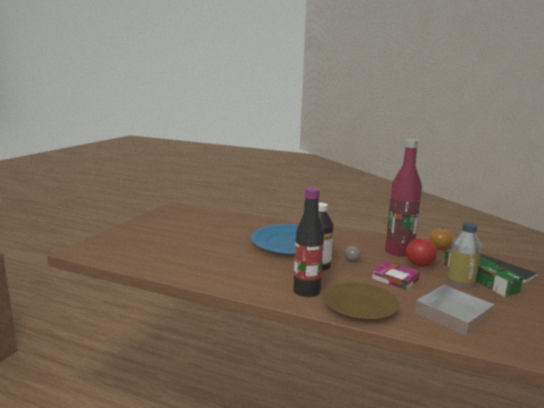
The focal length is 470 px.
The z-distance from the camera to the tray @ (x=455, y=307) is 97 centimetres.
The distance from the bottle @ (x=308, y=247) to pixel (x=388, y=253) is 36 centimetres.
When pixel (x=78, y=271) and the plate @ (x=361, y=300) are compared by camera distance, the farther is pixel (x=78, y=271).
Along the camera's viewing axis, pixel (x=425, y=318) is 93 centimetres out.
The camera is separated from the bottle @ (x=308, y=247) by 96 centimetres.
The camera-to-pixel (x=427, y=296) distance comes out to 96 centimetres.
